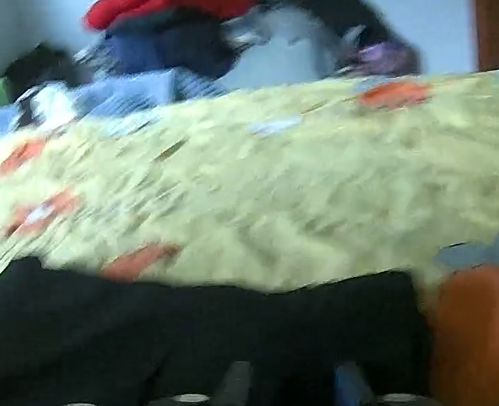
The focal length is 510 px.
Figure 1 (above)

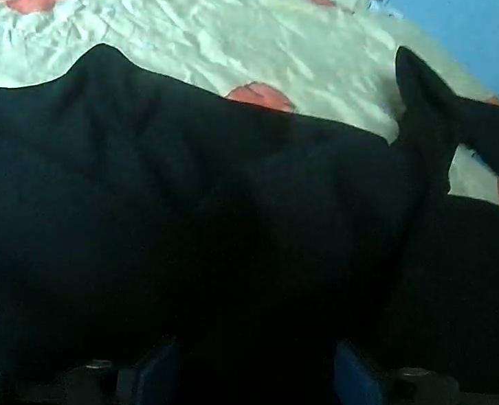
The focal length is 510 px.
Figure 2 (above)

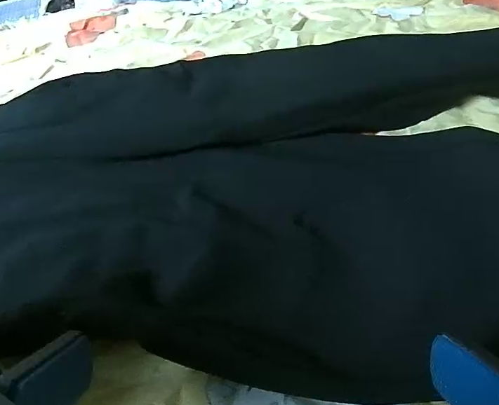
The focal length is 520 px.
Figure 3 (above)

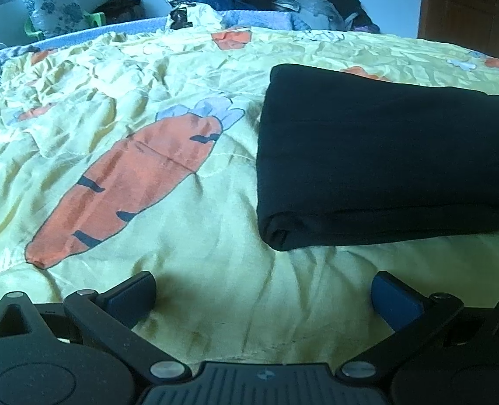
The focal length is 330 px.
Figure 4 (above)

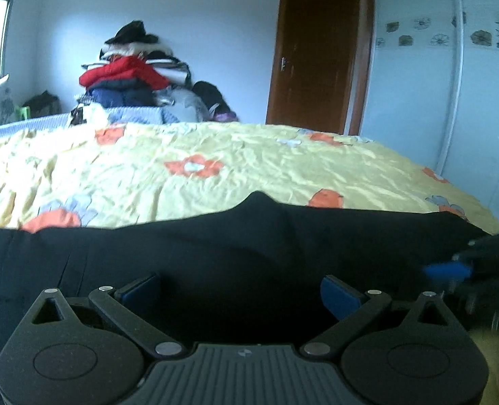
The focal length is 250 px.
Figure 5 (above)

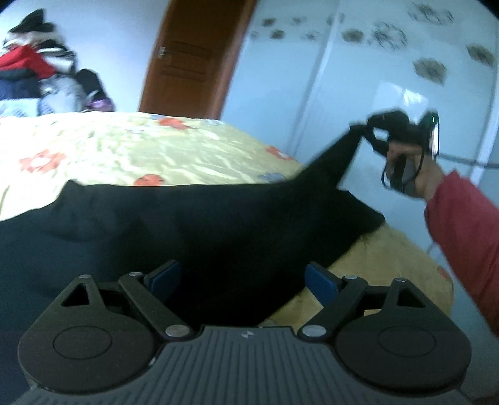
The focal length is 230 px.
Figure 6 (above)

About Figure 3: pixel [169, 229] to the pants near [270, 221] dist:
2.1 inches.
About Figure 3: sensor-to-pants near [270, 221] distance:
10.6 inches.
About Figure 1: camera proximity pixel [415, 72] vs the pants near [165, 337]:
The pants near [165, 337].
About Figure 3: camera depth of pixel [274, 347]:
8.1 inches.
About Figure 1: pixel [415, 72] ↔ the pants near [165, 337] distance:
88.8 inches.
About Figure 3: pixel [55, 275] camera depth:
10.2 inches.
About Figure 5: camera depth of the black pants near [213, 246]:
6.9 inches.
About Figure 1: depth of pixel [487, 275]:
9.5 inches.
